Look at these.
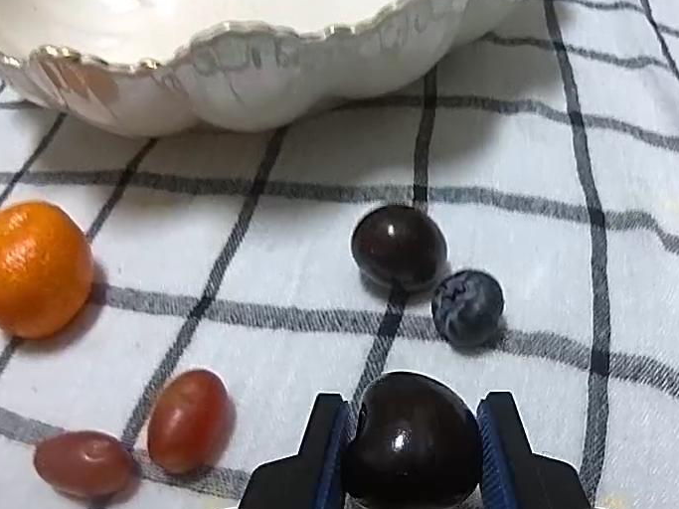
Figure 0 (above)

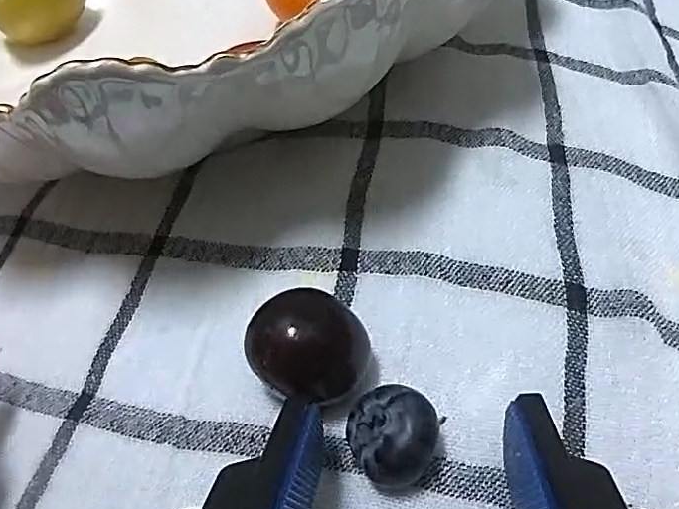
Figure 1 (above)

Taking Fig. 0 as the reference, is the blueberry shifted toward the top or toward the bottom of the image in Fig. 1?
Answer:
Toward the bottom
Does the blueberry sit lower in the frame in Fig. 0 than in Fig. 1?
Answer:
No
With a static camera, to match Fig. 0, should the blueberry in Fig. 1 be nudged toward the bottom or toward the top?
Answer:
Toward the top
